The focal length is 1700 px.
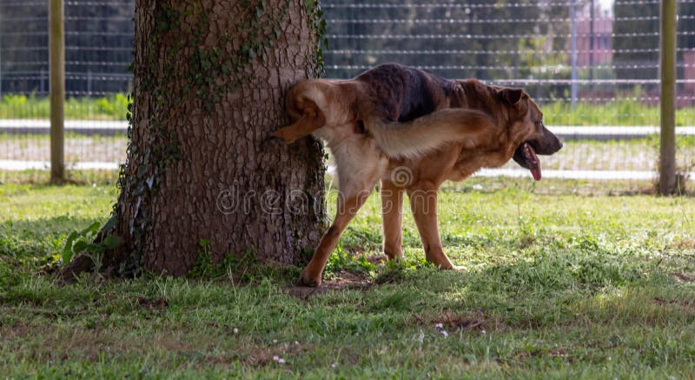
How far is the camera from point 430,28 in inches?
864

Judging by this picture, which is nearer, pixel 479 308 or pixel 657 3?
pixel 479 308

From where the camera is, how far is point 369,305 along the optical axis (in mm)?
8883

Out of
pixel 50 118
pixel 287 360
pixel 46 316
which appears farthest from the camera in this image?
pixel 50 118

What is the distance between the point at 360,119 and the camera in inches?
395

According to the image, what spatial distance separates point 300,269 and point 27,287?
5.96ft

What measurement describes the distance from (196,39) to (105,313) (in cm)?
191

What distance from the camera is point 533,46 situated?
22922 millimetres

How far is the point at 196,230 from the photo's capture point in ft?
32.6

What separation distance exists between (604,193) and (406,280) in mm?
9485

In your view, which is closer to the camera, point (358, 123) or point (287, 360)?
point (287, 360)

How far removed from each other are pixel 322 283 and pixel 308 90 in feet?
3.76

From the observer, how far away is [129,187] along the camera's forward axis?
33.7 feet

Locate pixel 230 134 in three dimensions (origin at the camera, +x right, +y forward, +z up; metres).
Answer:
(-0.68, 9.95, 0.32)

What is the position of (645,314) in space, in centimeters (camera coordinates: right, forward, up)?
(148, 842, -61)

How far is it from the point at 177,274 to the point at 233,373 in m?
3.29

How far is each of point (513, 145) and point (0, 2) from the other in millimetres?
15611

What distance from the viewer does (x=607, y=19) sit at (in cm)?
2214

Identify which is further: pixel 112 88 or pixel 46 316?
pixel 112 88

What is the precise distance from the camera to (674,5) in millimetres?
18250

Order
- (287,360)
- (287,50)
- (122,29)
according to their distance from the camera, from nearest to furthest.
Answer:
(287,360)
(287,50)
(122,29)

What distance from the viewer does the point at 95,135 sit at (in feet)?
81.8

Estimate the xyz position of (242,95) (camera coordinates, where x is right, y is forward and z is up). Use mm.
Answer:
(-614, 9984, 555)
